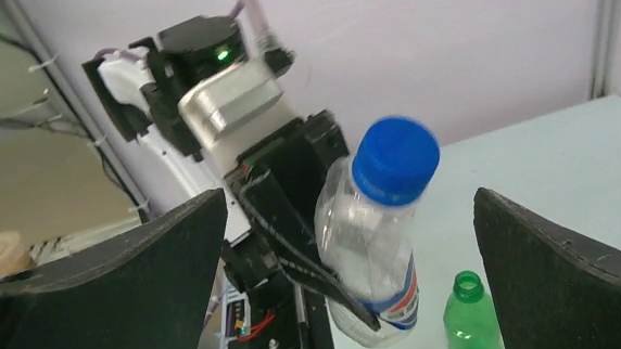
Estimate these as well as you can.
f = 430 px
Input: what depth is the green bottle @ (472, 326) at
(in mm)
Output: 441 millimeters.
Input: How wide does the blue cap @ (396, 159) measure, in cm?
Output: 2.9 centimeters.
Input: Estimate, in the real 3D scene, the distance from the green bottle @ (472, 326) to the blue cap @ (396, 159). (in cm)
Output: 35.6 centimeters.
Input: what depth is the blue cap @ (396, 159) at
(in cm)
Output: 15.4 centimeters.
